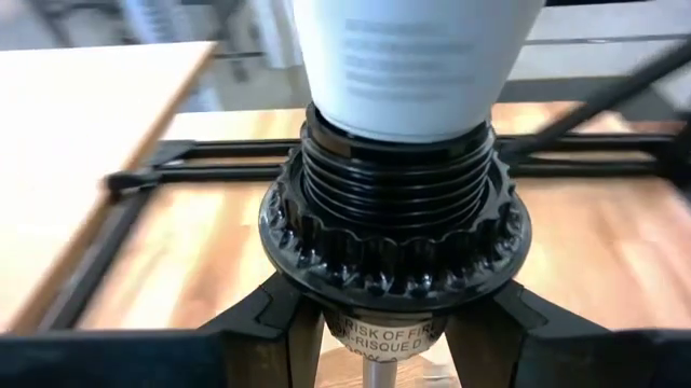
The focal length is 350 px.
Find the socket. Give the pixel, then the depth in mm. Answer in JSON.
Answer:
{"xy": [394, 233], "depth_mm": 65}

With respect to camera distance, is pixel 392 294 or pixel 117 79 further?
pixel 117 79

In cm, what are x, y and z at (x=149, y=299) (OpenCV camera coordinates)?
(-23.2, 11.9, 40.5)

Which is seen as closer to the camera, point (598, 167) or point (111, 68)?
point (598, 167)

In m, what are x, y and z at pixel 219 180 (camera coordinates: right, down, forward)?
(-0.194, -0.025, 0.525)

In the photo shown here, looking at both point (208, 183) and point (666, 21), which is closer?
point (208, 183)

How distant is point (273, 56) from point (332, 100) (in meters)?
2.46

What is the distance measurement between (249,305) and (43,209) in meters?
0.61

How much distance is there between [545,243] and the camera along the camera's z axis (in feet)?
1.38

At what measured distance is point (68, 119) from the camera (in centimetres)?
66.5

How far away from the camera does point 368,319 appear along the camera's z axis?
69mm

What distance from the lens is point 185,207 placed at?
0.50 m

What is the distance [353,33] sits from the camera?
0.167 feet

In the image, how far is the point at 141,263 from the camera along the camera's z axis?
17.26 inches

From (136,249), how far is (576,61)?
2515 millimetres

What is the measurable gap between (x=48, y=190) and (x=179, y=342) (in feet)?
2.20

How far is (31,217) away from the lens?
1.633 feet

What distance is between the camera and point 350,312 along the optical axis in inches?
2.58
